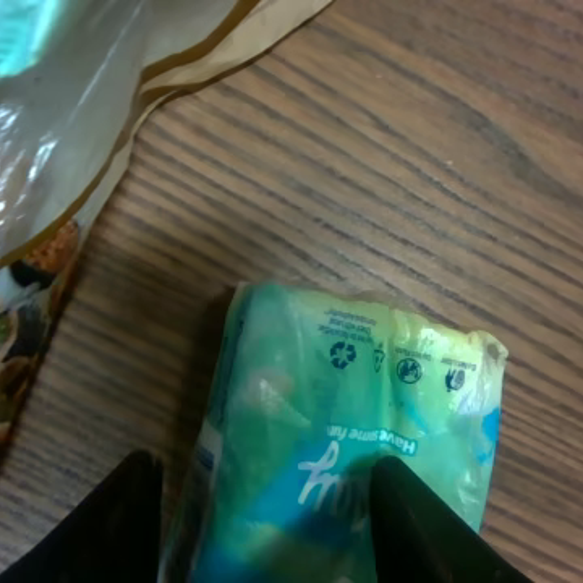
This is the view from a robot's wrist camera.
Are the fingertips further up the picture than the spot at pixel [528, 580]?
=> yes
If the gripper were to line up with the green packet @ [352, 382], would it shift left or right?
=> right
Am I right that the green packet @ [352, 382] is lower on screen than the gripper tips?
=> no
